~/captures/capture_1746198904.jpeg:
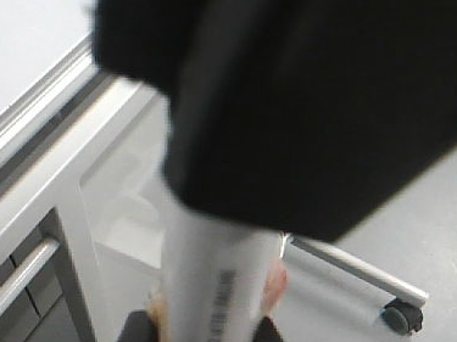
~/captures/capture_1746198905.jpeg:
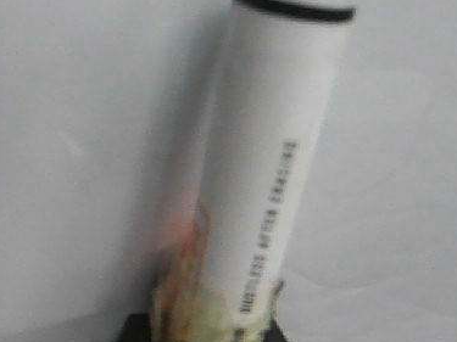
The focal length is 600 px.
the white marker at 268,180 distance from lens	80 mm
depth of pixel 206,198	84 mm
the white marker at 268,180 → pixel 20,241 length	44 mm
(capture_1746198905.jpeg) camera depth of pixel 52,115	87 mm
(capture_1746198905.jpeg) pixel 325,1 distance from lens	72 mm
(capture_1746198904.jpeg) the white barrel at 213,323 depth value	84 mm
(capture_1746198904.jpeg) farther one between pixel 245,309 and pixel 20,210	Pixel 20,210
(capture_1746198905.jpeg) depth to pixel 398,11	102 mm
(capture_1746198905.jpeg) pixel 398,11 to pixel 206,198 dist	47 mm
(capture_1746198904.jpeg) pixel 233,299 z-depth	81 mm
